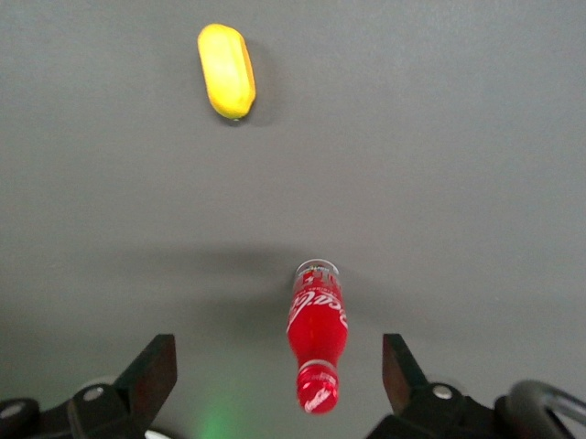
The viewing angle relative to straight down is 14°.
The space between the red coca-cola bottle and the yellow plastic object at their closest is 0.158 m.
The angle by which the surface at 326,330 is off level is 77°.
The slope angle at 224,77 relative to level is 3°.
